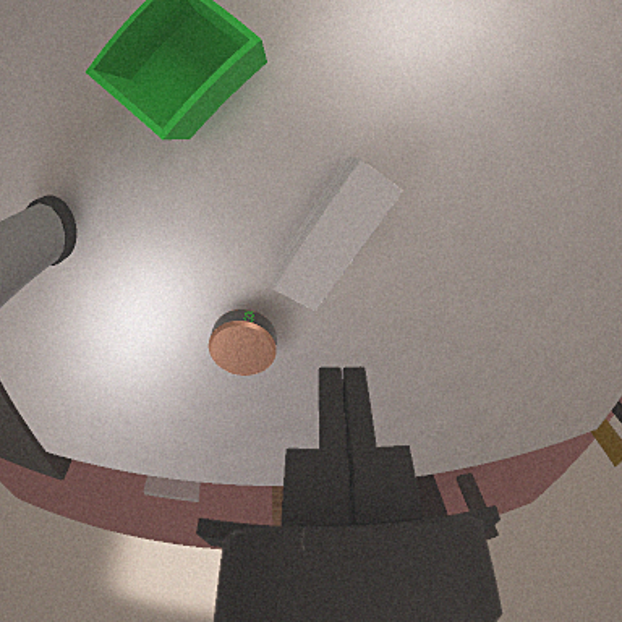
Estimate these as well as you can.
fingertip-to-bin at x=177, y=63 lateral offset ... Left by 6.0 inches.
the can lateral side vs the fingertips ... Left.
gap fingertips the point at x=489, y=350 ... 17.0 inches.
